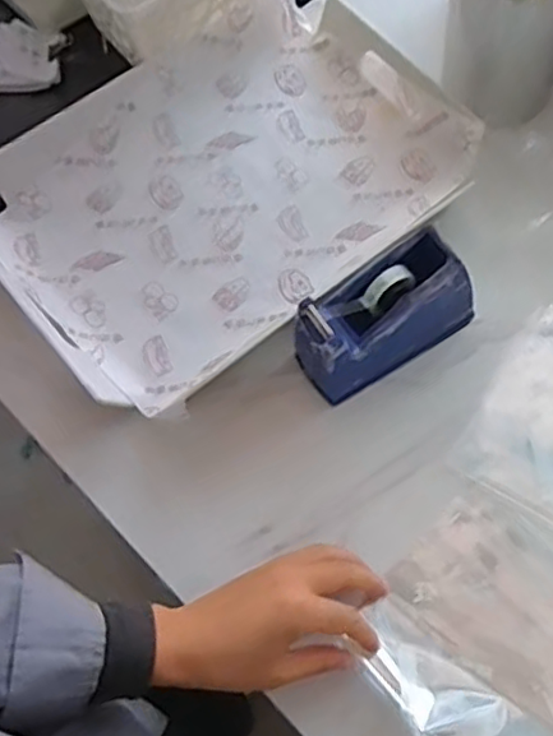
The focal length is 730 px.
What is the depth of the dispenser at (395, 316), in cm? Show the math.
Endpoints: (300, 367), (464, 265)
Physical size ≈ 14.5 cm
Apparent size = √((464 − 300)² + (367 − 265)²) = 193 px
Distance = focal length × physical size ÷ apparent size = 730 × 14.5 ÷ 193 = 54.8 cm
